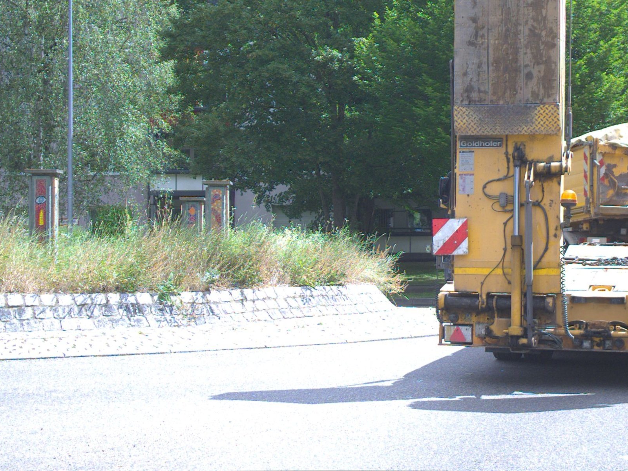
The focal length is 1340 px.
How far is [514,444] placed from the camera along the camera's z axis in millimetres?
8046

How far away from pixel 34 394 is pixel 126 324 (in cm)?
416

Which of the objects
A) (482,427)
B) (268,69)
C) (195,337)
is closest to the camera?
(482,427)

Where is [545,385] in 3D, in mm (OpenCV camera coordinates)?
(1857, 1192, 10756)

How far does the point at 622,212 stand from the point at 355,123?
17023mm

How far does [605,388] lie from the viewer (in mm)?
10535

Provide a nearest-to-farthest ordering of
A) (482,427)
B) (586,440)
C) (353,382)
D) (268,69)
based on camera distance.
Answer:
(586,440) < (482,427) < (353,382) < (268,69)

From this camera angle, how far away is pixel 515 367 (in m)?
12.0

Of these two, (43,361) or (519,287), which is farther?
(43,361)

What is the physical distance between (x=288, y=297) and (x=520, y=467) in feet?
29.5

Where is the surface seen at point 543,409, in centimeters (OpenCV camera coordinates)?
(164, 124, 959)

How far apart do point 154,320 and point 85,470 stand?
24.2 ft

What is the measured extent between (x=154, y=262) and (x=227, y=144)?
21.4 metres

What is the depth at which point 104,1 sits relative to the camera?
3868 cm

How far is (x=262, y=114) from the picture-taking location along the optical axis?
1414 inches

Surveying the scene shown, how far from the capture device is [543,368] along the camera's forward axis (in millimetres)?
12004

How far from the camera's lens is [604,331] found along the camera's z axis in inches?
401

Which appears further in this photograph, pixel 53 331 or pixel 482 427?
pixel 53 331

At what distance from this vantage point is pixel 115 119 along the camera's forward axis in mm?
38870

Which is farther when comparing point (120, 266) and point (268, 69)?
point (268, 69)

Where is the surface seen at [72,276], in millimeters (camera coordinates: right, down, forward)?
(-2690, 447, 14984)

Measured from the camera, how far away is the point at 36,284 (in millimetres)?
14833

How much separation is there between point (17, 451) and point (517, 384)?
435 centimetres
